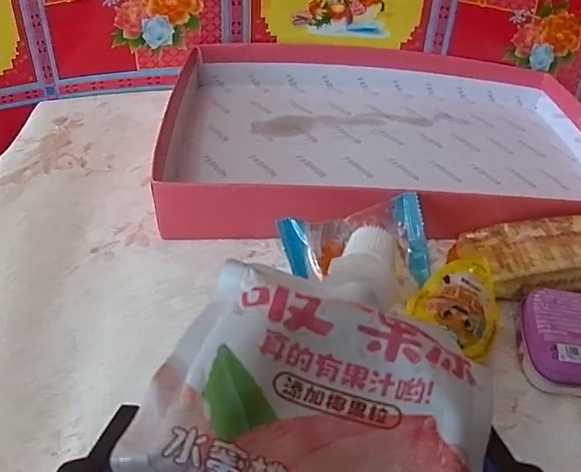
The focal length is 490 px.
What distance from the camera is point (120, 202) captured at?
0.791ft

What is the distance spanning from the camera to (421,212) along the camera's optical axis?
215mm

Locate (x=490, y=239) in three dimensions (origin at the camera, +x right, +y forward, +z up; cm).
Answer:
(9.3, 21.2, 0.0)

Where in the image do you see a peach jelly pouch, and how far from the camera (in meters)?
[309, 419], 0.084 meters

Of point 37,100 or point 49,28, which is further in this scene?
point 37,100

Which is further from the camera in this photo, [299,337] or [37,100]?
[37,100]

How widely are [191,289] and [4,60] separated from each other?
0.267 m

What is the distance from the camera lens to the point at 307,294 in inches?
3.98

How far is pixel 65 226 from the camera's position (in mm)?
225

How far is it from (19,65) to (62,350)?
259mm

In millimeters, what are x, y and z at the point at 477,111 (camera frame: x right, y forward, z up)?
(139, 339, 96)

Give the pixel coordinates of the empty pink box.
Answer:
(397,129)

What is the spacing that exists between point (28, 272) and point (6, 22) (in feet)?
0.714

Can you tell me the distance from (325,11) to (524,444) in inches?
11.52

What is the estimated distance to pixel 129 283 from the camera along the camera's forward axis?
0.658 ft

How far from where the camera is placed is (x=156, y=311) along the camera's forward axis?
0.189 metres

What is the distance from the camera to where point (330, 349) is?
95mm

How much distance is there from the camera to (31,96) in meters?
0.335

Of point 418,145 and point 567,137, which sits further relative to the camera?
point 567,137
